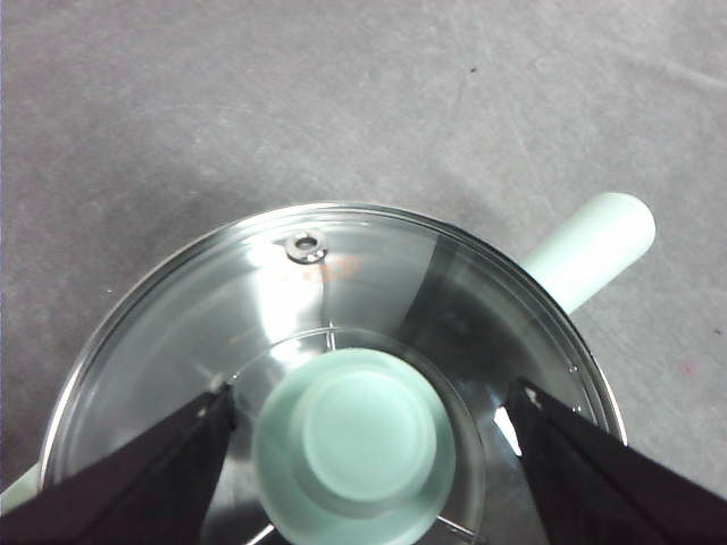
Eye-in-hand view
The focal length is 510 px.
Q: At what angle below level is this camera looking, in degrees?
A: 66°
